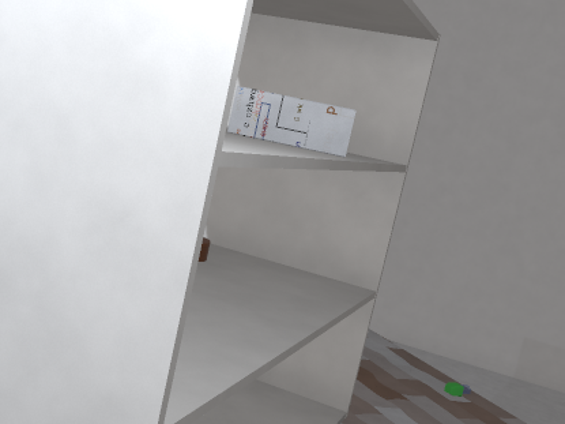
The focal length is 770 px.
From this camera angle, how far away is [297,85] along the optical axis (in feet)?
2.74

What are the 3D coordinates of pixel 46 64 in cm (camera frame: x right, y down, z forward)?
(-11.2, -7.1, 36.0)

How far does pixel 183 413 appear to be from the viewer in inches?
15.10

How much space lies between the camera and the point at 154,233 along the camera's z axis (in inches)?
13.59

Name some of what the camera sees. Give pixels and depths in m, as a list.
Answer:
- box (292, 122): 0.628 m

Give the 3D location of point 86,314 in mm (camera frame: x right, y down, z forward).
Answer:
(-92, 48, 358)

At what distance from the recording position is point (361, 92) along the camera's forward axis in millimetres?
814

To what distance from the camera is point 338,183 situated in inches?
32.50

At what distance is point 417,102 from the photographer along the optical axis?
2.615 ft

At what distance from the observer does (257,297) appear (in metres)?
0.67

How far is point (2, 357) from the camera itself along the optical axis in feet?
1.23
